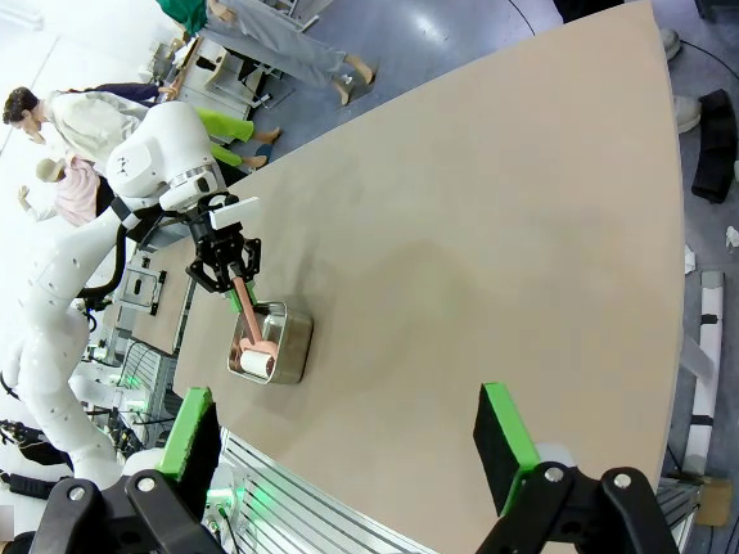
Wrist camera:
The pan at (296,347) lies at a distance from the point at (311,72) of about 238.6 centimetres.
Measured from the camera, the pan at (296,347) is 66.7 centimetres away.
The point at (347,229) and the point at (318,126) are 260.3 centimetres apart.
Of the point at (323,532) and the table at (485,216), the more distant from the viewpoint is the point at (323,532).
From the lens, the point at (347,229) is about 70.7 centimetres away.
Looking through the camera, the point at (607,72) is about 41.2 centimetres away.
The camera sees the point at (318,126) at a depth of 310.1 centimetres.
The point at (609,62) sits 41.2 centimetres from the camera.
